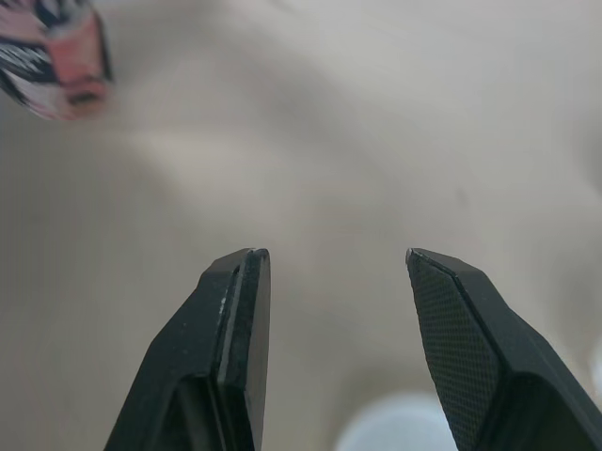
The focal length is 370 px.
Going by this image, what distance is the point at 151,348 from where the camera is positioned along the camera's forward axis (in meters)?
0.060

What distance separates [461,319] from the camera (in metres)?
0.069

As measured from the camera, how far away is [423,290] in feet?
0.300

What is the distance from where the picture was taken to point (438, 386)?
8.2 centimetres

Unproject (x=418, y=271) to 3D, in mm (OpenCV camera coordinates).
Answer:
(30, 12, 96)

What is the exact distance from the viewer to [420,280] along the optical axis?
0.307 feet

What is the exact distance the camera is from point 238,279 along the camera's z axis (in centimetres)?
7.4

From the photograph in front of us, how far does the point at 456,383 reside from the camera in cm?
7.2

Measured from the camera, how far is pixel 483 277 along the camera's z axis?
75 millimetres

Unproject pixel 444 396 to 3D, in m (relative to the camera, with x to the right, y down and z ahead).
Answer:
(0.030, 0.036, 0.079)

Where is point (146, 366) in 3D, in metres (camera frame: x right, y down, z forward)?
(-0.025, 0.022, 0.058)

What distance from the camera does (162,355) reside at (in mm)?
59
